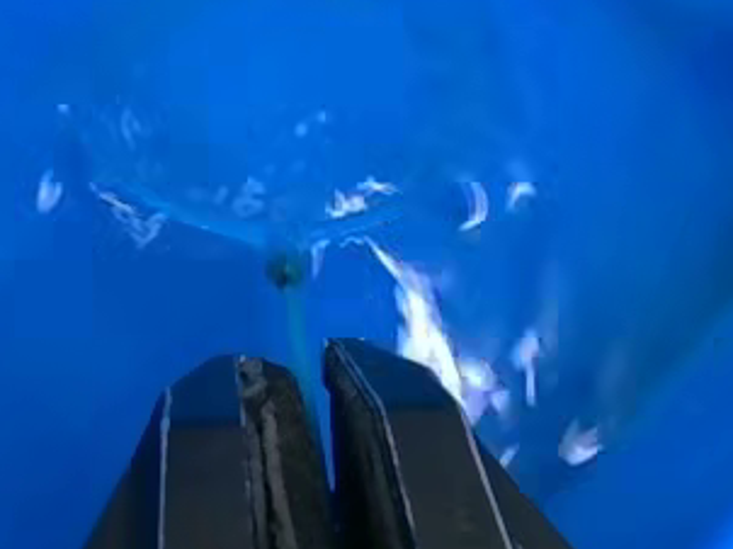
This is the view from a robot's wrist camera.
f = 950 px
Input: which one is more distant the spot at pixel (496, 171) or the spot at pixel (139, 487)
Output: spot at pixel (496, 171)
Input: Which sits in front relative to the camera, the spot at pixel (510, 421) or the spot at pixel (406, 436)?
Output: spot at pixel (406, 436)
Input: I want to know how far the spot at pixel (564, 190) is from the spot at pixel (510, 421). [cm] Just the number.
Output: 4.0
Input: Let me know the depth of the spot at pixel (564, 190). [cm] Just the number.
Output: 16.4
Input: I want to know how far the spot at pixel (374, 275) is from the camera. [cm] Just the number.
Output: 15.4
